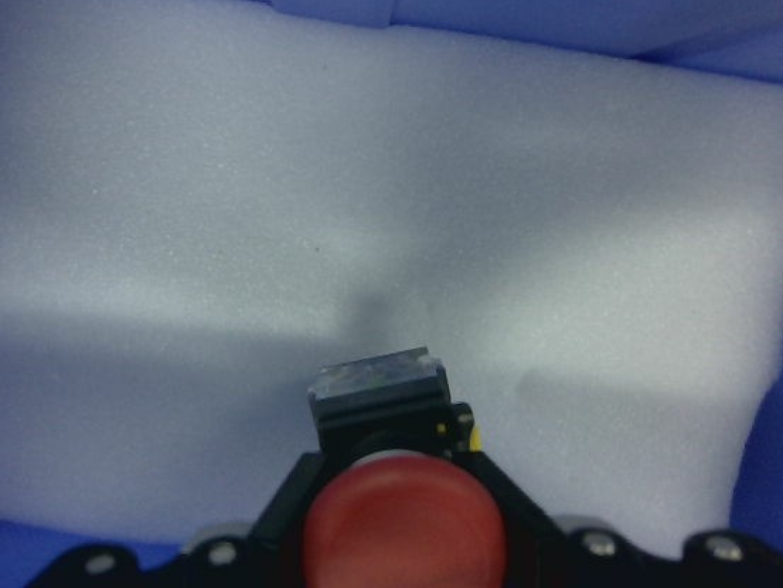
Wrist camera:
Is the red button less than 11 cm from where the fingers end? yep
